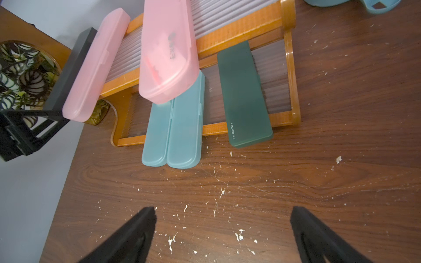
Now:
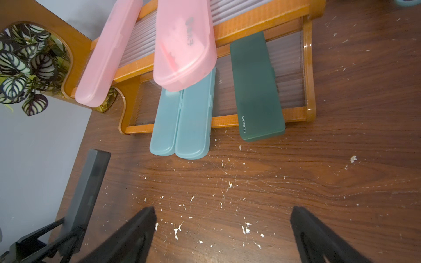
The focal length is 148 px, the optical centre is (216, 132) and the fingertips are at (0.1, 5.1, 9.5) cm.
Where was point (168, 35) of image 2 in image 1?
[152, 50]
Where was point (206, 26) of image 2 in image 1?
[187, 40]
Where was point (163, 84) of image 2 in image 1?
[148, 97]
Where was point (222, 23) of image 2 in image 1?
[204, 37]
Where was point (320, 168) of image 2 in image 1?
[308, 170]
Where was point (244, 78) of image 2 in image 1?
[231, 86]
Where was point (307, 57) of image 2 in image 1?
[289, 64]
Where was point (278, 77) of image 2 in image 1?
[264, 84]
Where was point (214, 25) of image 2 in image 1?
[197, 39]
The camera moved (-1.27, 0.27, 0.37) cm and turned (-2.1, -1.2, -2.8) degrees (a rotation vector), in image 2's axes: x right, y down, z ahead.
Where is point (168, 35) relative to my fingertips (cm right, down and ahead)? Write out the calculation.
In image 1: (152, 50)
Lens distortion: small
Without the rotation = (152, 50) rotated by (2.1, 1.2, 2.8) degrees = (159, 40)
Disparity in x = 159 − 168 = -9 px, too small to triangulate
Estimated depth ≈ 17.3 cm
Right of the camera ≈ -5.6 cm
Down from the camera ≈ -10.6 cm
Offset = (right, down, depth) − fingertips = (-5.6, -10.6, 17.3) − (0.1, 5.1, 9.5) = (-5.7, -15.7, 7.8) cm
Between the fingers? no
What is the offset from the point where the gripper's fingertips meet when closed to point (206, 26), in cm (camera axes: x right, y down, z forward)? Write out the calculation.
In image 1: (187, 40)
Lens distortion: small
Without the rotation = (187, 40) rotated by (2.1, 1.2, 2.8) degrees = (194, 31)
Disparity in x = 194 − 206 = -12 px
Pixels from centre = 194 − 216 = -22 px
Depth = (focal length × move right − pixels from centre × move ahead) ÷ disparity = (148 × (-1.27) − (-22) × 0.37) ÷ (-12) = (-187.96 − (-8.14)) ÷ (-12) = -179.82 ÷ (-12) = 15.0 cm
Right of the camera ≈ -1.0 cm
Down from the camera ≈ -10.1 cm
Offset = (right, down, depth) − fingertips = (-1.0, -10.1, 15.0) − (0.1, 5.1, 9.5) = (-1.1, -15.2, 5.5) cm
Between the fingers? no
